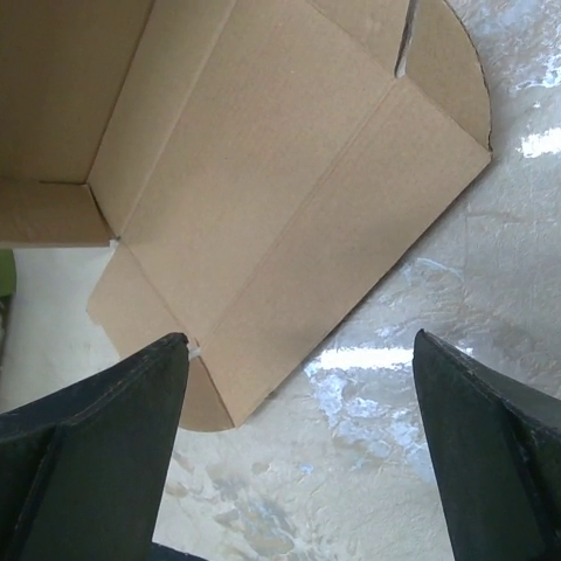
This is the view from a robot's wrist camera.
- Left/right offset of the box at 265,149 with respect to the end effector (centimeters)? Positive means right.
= -1.6
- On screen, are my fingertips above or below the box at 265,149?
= below
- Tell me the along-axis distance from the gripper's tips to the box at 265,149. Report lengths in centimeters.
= 10.4
